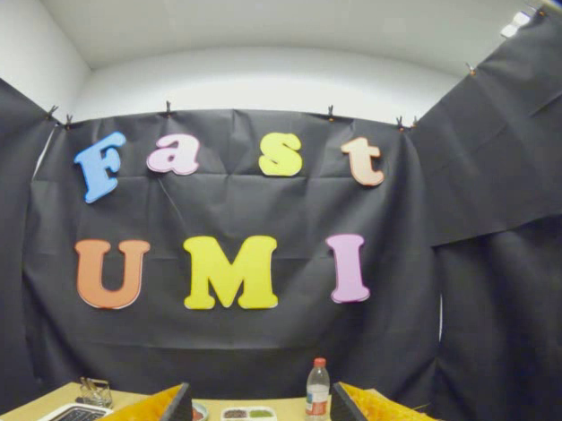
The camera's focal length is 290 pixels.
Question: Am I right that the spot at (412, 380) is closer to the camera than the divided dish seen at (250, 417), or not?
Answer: No.

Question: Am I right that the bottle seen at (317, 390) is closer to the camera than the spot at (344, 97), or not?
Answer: Yes.

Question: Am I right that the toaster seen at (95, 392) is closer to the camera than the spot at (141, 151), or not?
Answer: Yes.

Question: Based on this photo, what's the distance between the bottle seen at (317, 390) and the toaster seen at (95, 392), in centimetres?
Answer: 62.9 centimetres.

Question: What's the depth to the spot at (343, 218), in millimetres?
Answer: 1189 millimetres.

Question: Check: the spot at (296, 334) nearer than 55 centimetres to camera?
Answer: No.

